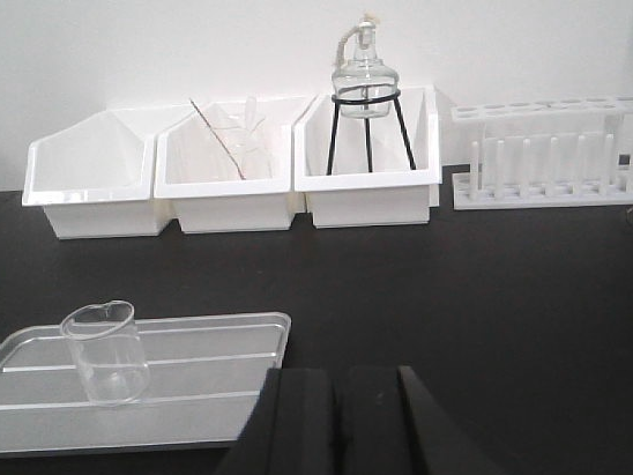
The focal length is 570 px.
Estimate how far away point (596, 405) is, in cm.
35.5
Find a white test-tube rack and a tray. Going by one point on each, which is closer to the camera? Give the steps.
White test-tube rack: pixel (544, 153), depth ≈ 64.9 cm
Tray: pixel (208, 361), depth ≈ 42.8 cm
Comparison: 42.8 < 64.9
Closer: tray
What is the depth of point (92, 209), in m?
0.66
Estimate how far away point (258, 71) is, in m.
0.79
